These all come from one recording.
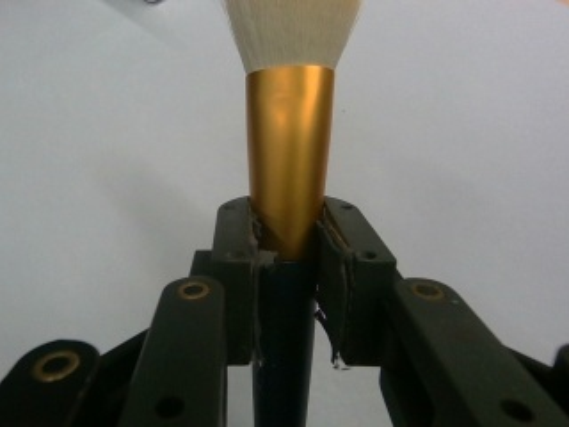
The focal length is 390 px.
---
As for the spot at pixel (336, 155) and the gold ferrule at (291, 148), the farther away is the spot at pixel (336, 155).
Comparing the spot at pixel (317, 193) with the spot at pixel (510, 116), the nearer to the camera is the spot at pixel (317, 193).
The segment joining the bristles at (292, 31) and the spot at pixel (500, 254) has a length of 184 mm.
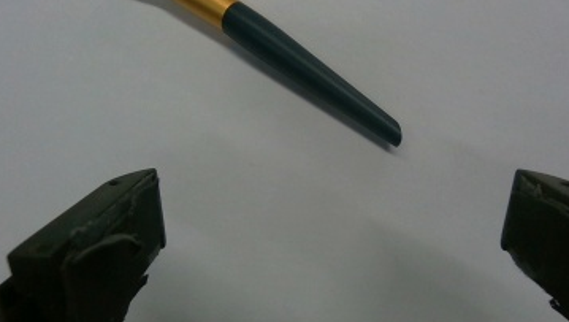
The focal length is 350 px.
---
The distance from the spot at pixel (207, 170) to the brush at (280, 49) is 63 mm.
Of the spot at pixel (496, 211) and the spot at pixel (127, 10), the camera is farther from the spot at pixel (127, 10).
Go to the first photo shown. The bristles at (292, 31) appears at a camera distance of 76 mm.
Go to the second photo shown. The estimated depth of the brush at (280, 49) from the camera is 155 mm.
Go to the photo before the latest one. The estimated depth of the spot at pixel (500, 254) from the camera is 212 mm.
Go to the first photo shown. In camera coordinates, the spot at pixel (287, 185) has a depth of 82 mm.
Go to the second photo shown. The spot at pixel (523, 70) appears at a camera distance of 156 mm.
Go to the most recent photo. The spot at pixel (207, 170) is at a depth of 154 mm.
